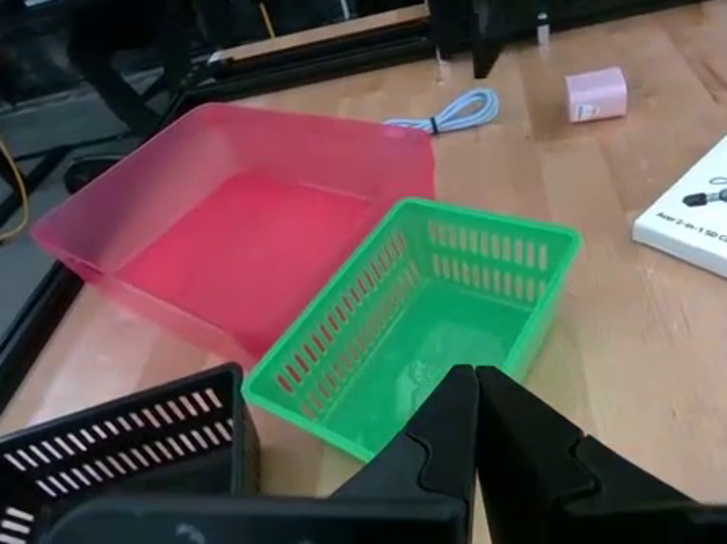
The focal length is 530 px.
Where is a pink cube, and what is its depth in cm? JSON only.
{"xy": [597, 89], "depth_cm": 41.7}
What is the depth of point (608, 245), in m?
0.336
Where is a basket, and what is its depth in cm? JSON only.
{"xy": [437, 301], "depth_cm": 33.5}
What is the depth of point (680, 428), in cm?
24.7
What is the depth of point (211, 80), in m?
0.642
